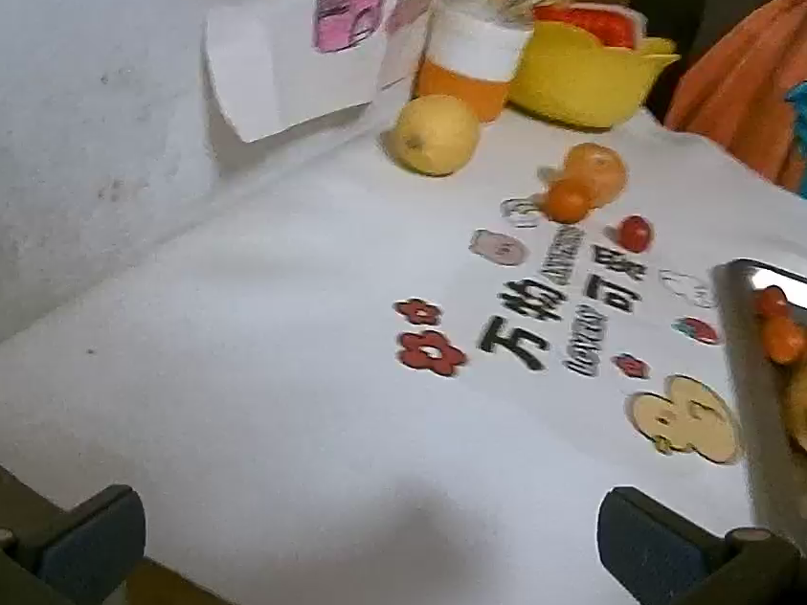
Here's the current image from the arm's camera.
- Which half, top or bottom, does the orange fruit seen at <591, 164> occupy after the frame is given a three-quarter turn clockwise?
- top
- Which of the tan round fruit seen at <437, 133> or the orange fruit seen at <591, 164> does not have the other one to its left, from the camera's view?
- the tan round fruit
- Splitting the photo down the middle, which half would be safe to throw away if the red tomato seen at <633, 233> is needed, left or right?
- left
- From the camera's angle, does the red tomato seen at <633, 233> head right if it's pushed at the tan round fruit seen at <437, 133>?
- no
